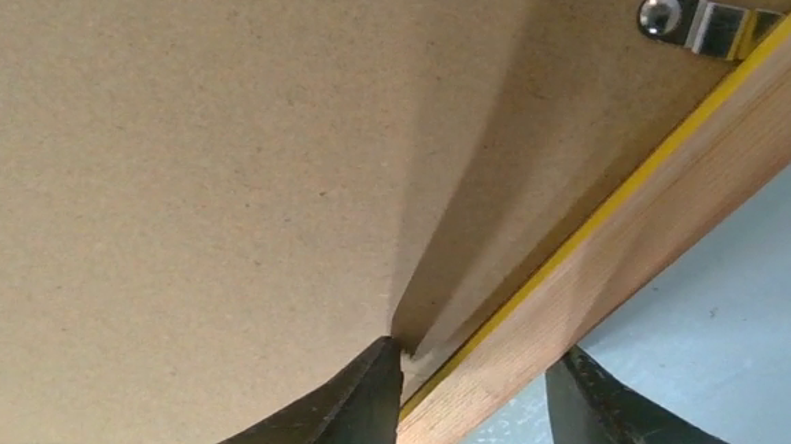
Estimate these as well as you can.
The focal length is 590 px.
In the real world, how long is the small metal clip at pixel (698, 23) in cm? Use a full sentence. The physical length of the small metal clip at pixel (698, 23) comes to roughly 2.0 cm.
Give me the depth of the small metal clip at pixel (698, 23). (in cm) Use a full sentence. The small metal clip at pixel (698, 23) has a depth from the camera of 9.3 cm.
